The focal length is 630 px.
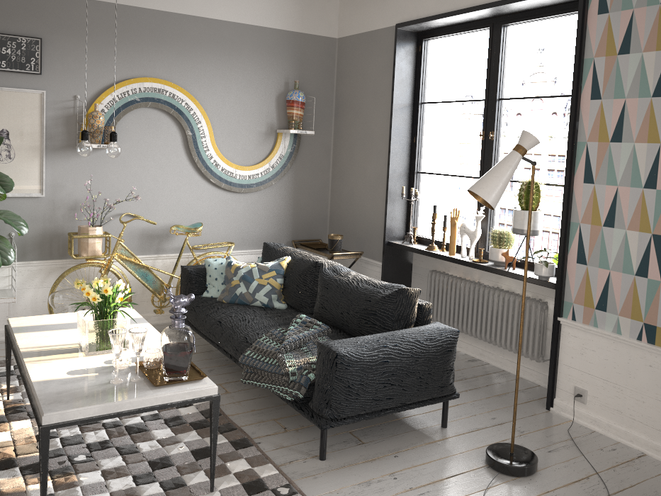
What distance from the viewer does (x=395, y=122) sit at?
17.2ft

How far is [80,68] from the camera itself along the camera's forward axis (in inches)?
187

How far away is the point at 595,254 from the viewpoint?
3.71 metres

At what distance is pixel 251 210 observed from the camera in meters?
5.74

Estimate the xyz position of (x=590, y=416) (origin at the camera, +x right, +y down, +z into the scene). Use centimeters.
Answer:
(154, 99, 379)

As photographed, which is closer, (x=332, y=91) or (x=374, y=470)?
(x=374, y=470)

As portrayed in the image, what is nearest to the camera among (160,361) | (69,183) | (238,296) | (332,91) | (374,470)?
(160,361)

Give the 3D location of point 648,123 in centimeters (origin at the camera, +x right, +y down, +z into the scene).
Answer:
(173, -68, 338)

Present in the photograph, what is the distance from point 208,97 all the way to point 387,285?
2.57 m

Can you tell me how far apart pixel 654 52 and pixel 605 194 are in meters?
0.82

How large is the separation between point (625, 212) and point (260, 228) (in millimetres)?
3250

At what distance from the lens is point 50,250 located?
16.0ft

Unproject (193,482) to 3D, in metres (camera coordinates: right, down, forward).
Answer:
(-0.63, 1.07, 2.96)

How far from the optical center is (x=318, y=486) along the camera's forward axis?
3.01 metres

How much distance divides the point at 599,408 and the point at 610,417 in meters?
0.08

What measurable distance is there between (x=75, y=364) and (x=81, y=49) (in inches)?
111

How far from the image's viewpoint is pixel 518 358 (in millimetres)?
3213

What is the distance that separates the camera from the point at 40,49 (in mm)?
4572

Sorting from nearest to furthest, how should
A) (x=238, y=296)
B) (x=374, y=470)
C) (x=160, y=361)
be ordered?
1. (x=160, y=361)
2. (x=374, y=470)
3. (x=238, y=296)

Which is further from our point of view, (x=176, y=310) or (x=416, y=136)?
(x=416, y=136)

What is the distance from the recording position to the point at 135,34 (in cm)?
493

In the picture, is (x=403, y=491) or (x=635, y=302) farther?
(x=635, y=302)

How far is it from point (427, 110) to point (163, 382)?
140 inches
